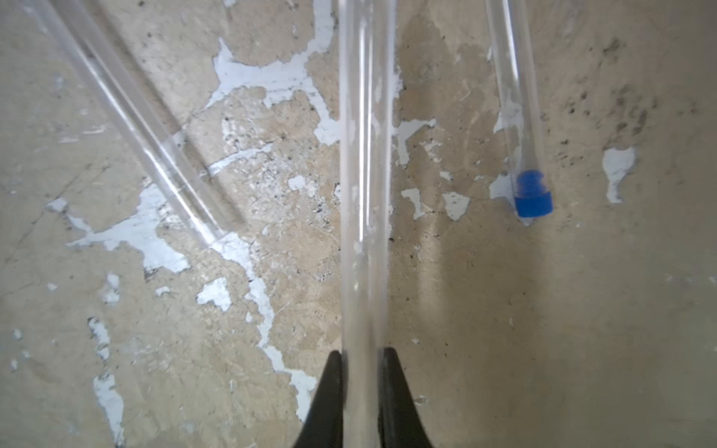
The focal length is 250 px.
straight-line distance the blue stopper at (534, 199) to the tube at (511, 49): 7 cm
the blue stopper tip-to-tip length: 2 cm
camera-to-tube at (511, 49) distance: 12 cm
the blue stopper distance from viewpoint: 12 cm
